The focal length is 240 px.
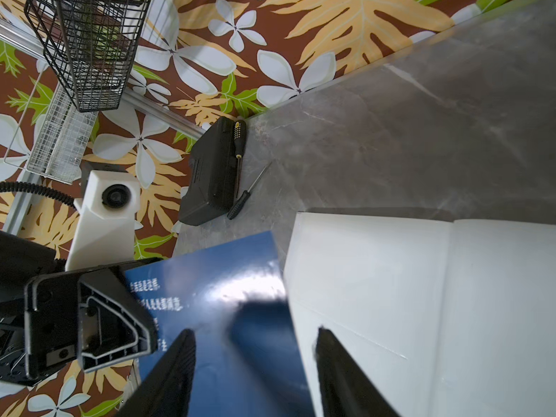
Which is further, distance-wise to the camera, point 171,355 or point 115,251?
point 115,251

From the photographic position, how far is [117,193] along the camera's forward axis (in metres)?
0.18

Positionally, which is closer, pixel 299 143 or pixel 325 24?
pixel 325 24

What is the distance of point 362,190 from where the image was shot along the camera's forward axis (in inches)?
12.35

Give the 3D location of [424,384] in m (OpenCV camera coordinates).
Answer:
(0.118, 0.133, 0.209)

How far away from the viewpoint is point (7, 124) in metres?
0.53

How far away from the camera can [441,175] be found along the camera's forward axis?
0.837 ft

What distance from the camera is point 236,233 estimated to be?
50.4 cm

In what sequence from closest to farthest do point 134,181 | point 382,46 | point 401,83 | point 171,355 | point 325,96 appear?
point 171,355 < point 134,181 < point 401,83 < point 382,46 < point 325,96

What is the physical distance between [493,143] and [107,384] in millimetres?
1041

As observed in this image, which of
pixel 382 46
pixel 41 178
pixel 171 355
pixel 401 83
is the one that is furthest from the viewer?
pixel 41 178

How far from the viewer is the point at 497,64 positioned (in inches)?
9.75

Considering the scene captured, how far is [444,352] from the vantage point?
0.20 m

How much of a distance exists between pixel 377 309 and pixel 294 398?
191mm

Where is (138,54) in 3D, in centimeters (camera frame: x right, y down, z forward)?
(-31.8, -32.7, 50.8)

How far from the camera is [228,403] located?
0.10 m

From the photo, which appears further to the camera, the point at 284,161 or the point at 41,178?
the point at 41,178

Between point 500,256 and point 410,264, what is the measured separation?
62 mm

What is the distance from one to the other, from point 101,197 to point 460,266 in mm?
289

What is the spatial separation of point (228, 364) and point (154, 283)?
0.07 m

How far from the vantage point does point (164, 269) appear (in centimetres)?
12.9

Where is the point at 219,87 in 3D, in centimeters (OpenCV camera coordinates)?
(-14.5, -27.3, 56.2)

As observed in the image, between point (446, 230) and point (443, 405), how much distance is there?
0.13 metres
